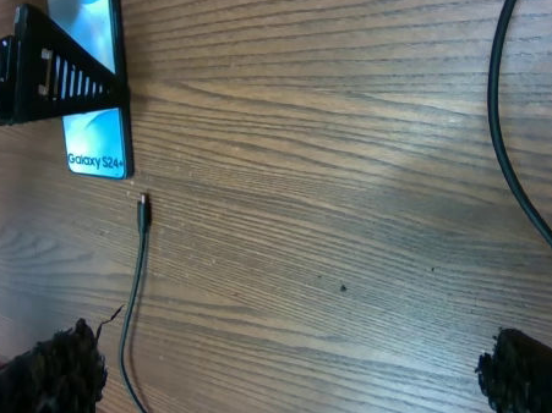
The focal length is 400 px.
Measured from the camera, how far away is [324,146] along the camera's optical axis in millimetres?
247

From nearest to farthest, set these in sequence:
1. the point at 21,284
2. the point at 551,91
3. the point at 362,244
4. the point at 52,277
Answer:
the point at 551,91, the point at 362,244, the point at 52,277, the point at 21,284

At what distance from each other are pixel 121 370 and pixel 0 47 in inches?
11.86

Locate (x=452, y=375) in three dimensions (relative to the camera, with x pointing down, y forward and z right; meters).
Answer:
(0.105, 0.238, 0.109)

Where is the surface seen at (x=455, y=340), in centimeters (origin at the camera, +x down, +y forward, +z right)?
(8.1, 23.2, 10.9)

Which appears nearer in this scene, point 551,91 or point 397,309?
point 551,91

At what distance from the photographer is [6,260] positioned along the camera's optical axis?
47.5 cm

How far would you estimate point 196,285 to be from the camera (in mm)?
330

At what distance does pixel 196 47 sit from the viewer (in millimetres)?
279

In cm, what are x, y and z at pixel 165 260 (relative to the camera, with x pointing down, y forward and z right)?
(4.6, 34.1, -9.2)

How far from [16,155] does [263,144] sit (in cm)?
29.6

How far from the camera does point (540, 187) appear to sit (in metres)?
0.193

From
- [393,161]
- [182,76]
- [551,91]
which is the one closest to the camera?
[551,91]

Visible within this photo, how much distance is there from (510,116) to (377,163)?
0.074 metres

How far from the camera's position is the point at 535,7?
0.178 meters

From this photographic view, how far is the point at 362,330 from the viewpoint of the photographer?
26.2 centimetres

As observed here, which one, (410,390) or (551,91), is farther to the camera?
(410,390)

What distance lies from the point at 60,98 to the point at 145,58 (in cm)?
7.1

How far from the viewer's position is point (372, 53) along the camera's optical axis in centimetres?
22.1

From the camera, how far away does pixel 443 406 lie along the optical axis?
24.5 cm

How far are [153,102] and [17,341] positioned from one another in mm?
383

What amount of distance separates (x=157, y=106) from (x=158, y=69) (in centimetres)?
2.8

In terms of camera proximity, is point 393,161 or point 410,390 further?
point 410,390
